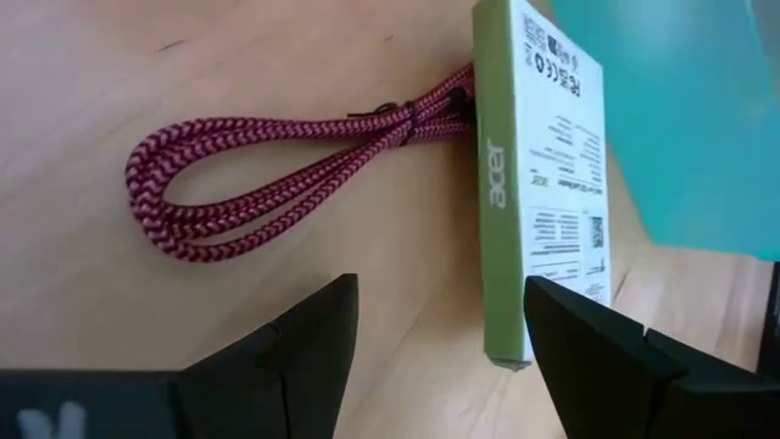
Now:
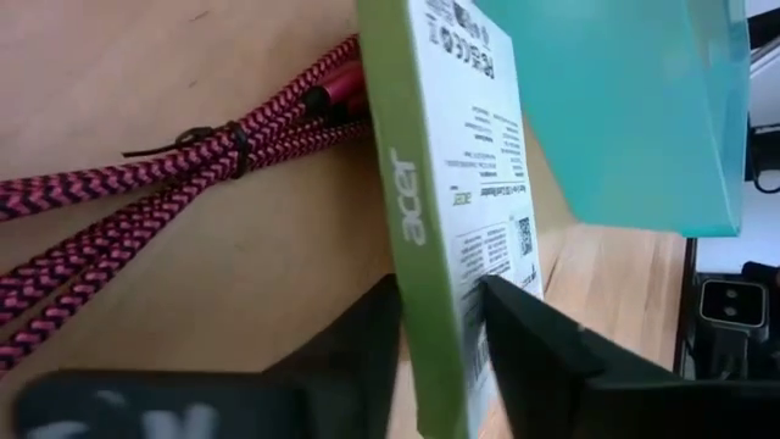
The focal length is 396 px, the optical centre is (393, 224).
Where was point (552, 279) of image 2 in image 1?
[623, 284]
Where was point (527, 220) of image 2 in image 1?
[600, 219]
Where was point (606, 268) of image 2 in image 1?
[676, 292]
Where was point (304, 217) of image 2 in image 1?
[436, 186]
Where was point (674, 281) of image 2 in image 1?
[753, 325]
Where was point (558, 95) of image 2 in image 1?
[635, 123]
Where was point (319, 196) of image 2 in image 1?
[447, 173]
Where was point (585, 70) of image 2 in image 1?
[661, 100]
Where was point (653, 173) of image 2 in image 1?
[726, 195]
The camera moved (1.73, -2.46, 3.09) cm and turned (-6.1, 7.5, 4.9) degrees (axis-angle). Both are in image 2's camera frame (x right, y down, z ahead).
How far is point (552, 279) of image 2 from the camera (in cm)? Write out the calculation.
Match in image 1: (623, 284)
Lens distortion: small
With the camera's turn undone = (623, 284) rotated by (6.1, -7.5, -4.9) degrees = (559, 223)
Disparity in y = 223 - 279 = -56 px
Pixels from centre = 223 - 224 = -1 px
Depth = (focal length · move down - pixels from centre · move ahead) / disparity = (396 · (-2.46) - (-1) · 3.09) / (-56) = (-974.16 - (-3.09)) / (-56) = -971.07 / (-56) = 17.3 cm
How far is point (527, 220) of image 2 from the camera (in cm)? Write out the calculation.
Match in image 1: (600, 219)
Lens distortion: small
With the camera's turn undone = (600, 219) rotated by (6.1, -7.5, -4.9) degrees = (537, 163)
Disparity in y = 163 - 220 = -57 px
Pixels from centre = 163 - 224 = -61 px
Depth = (focal length · move down - pixels from centre · move ahead) / disparity = (396 · (-2.46) - (-61) · 3.09) / (-57) = (-974.16 - (-188.49)) / (-57) = -785.67 / (-57) = 13.8 cm
